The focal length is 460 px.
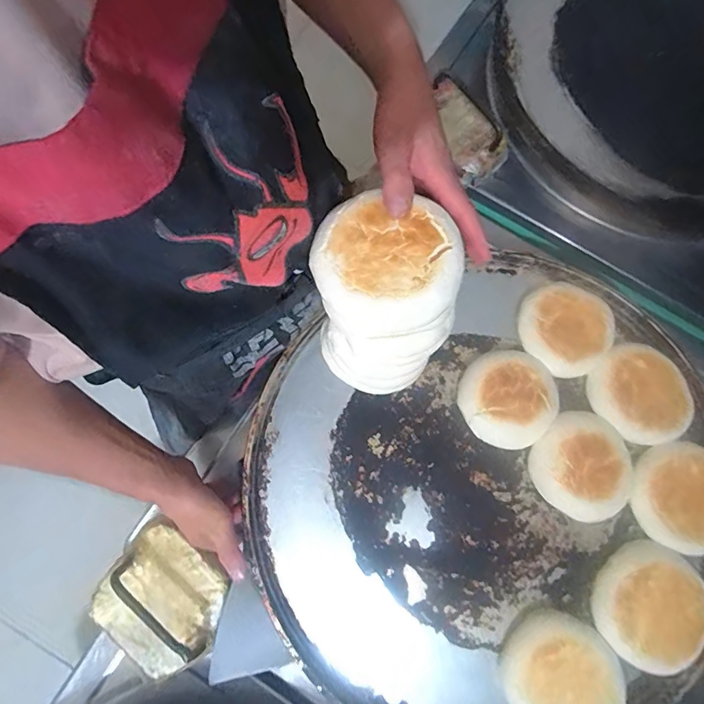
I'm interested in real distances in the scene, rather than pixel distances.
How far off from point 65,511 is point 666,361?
5.857ft

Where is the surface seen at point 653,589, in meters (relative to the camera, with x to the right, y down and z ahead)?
(0.317, 0.249, 0.492)

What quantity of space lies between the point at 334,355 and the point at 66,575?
1478 millimetres

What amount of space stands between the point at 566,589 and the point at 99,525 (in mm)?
1588

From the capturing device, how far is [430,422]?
571 mm

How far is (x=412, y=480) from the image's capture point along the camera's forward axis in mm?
554

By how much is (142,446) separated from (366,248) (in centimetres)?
28.1

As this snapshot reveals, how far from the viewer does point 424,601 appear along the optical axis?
525 millimetres

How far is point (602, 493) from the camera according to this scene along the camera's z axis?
0.51 metres

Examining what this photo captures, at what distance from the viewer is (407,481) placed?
554 millimetres

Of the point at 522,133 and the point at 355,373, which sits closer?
the point at 355,373

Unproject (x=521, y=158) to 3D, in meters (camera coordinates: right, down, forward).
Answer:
(0.252, -0.289, 0.688)

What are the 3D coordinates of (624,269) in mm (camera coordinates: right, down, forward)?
(390, -119, 663)

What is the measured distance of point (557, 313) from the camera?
57.2 centimetres

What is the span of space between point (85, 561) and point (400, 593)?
4.745ft

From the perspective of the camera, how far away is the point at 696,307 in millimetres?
645

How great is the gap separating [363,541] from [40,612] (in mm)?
1357

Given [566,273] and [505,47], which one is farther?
[505,47]

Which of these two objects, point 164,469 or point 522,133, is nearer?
point 164,469

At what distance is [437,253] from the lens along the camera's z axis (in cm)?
35.4

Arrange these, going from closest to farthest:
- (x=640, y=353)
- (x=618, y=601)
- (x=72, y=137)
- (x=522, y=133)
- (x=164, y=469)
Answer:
(x=72, y=137), (x=164, y=469), (x=618, y=601), (x=640, y=353), (x=522, y=133)

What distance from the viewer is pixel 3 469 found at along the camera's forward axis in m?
1.51

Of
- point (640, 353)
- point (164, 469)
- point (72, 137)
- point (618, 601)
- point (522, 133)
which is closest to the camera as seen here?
point (72, 137)
